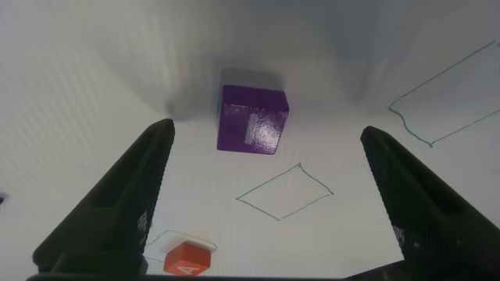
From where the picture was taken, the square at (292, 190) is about 17.6 cm away.
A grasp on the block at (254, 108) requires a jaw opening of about 2.9 cm.
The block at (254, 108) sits 11.0 cm from the camera.
